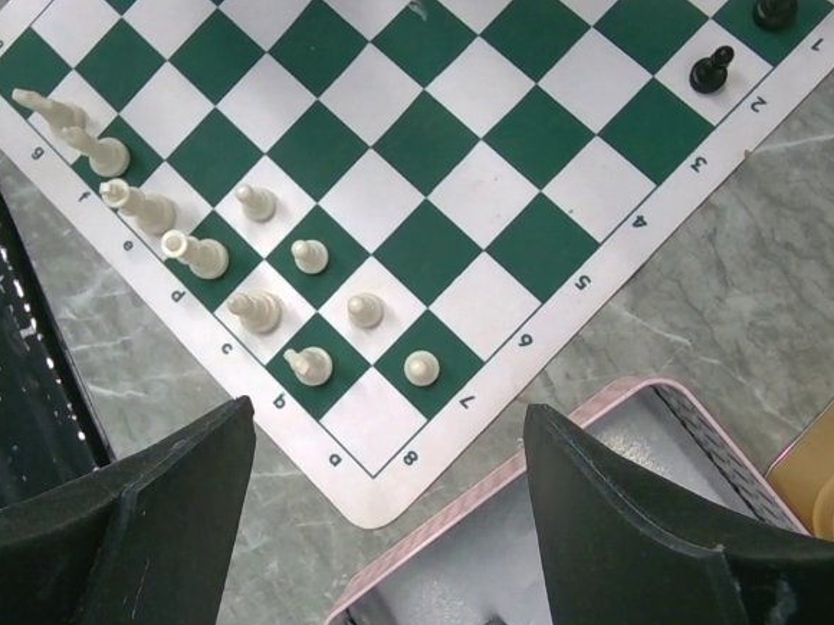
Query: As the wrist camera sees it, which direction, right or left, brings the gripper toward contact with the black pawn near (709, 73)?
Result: right
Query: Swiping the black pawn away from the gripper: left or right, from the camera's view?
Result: right
